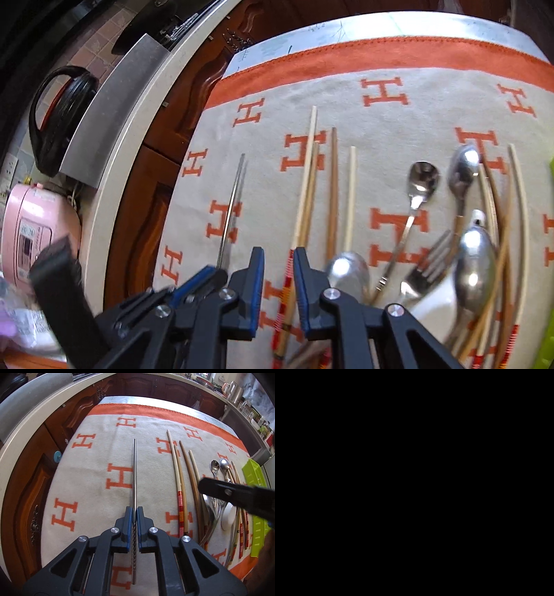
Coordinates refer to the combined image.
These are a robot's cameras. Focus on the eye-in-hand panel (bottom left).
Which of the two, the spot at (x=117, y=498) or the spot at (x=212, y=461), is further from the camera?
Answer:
spot at (x=212, y=461)
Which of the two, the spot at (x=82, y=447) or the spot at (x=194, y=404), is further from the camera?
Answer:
spot at (x=194, y=404)
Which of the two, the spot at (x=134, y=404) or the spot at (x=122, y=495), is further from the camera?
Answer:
spot at (x=134, y=404)
